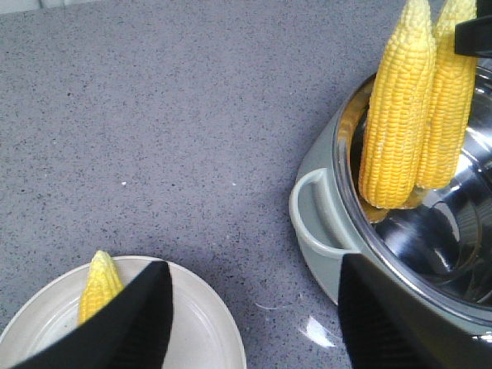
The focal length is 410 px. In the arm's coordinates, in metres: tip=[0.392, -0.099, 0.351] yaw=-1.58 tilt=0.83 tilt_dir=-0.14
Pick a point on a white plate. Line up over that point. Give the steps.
White plate: at (204, 364)
Going straight down, the gripper lands at: (202, 346)
Offset right in the image ≈ 0.003 m
Offset up in the image ≈ -0.013 m
Image right, in the arm's axes = (cos(yaw), sin(yaw)) = (cos(-1.58), sin(-1.58)) = (-0.009, -1.000)
Image up, in the arm's axes = (-sin(yaw), cos(yaw)) = (1.000, -0.009)
Move = offset right × image right + offset up × image up = 0.003 × (-0.009, -1.000) + (-0.013) × (1.000, -0.009) = (-0.013, -0.003) m
Goal = tip + move = (0.392, -0.099) + (-0.013, -0.003) = (0.379, -0.102) m
Length of the move = √((-0.013)² + (-0.003)²) = 0.013 m
Already lined up (within 0.02 m)? 0.013 < 0.02, so yes
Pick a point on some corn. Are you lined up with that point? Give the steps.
Corn: at (405, 74)
Going straight down, the gripper lands at: (202, 346)
Offset right in the image ≈ 0.129 m
Offset up in the image ≈ 0.179 m
Image right, in the arm's axes = (cos(yaw), sin(yaw)) = (cos(-1.58), sin(-1.58)) = (-0.009, -1.000)
Image up, in the arm's axes = (-sin(yaw), cos(yaw)) = (1.000, -0.009)
Move = offset right × image right + offset up × image up = 0.129 × (-0.009, -1.000) + 0.179 × (1.000, -0.009) = (0.178, -0.131) m
Goal = tip + move = (0.392, -0.099) + (0.178, -0.131) = (0.570, -0.230) m
Length of the move = √(0.178² + (-0.131)²) = 0.221 m
Lined up (within 0.02 m)? 0.221 ≥ 0.02, so no
